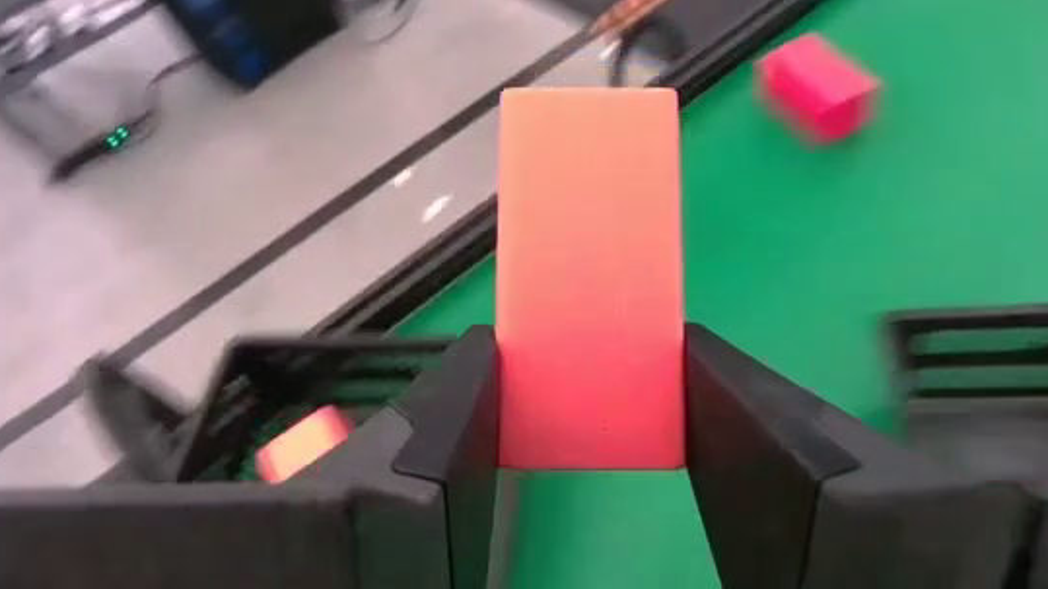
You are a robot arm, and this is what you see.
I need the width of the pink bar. about 0.029 m
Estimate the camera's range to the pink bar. about 0.099 m
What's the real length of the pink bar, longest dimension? about 0.060 m
